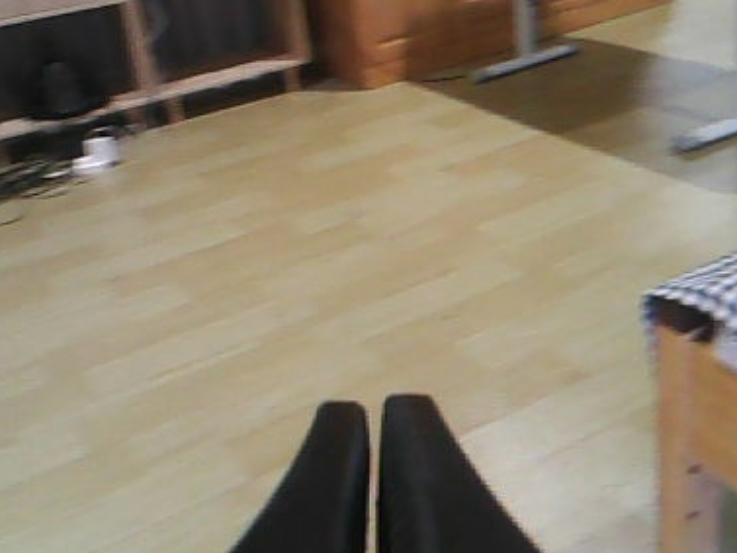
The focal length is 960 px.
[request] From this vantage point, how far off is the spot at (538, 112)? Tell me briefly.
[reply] I'd estimate 9.9 feet.
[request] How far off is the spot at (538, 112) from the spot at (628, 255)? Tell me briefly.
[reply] 3.3 feet
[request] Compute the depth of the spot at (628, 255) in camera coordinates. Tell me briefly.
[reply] The camera is 7.0 feet from the spot at (628, 255).
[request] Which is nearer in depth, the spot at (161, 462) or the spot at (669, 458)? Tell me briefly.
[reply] Should be the spot at (669, 458).
